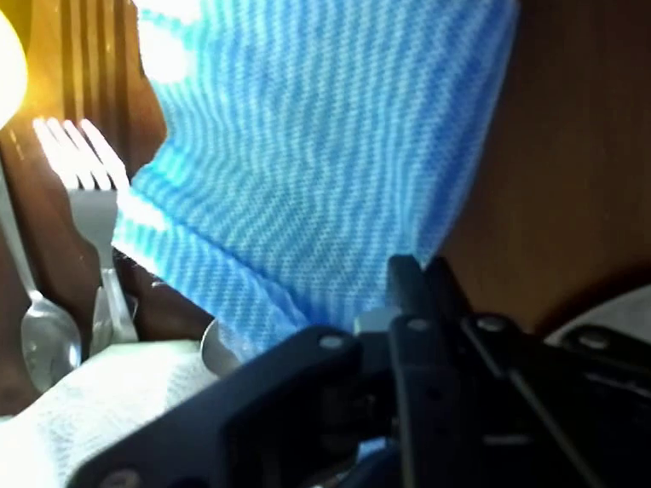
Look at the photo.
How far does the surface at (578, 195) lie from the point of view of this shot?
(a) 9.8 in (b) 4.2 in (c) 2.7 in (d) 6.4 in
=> a
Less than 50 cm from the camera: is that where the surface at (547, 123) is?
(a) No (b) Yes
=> b
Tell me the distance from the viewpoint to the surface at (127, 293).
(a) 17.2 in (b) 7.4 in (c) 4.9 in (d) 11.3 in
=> d
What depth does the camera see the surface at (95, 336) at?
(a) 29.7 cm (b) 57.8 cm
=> a
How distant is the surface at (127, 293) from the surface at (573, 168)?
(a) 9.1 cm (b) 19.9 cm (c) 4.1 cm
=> b
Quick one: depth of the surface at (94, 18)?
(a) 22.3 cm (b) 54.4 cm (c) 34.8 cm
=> a
